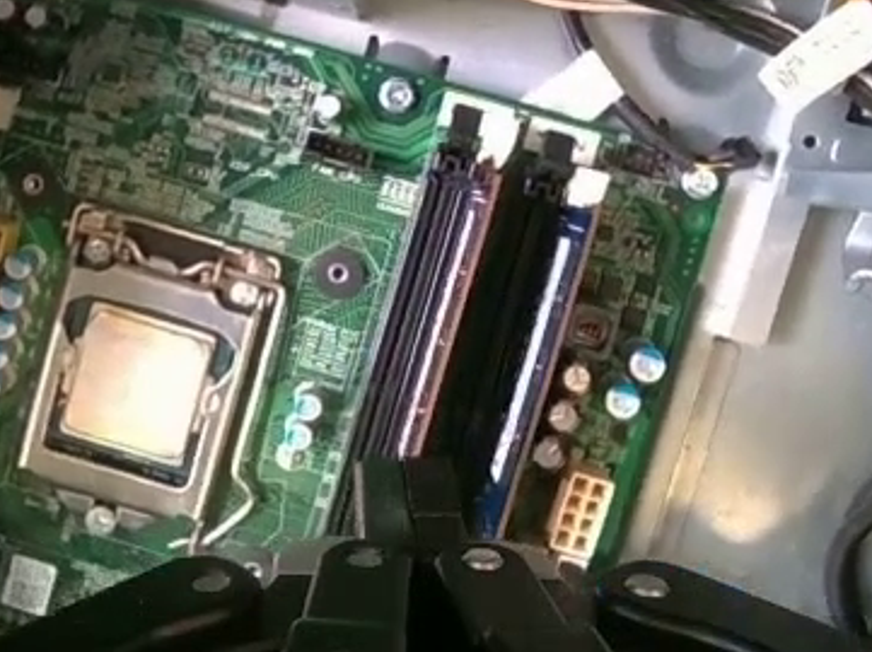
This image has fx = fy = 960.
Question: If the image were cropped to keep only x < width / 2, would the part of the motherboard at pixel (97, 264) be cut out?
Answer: No.

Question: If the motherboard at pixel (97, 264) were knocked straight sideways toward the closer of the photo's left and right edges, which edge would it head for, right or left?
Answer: Left.

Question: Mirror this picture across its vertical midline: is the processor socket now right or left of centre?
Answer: Right.

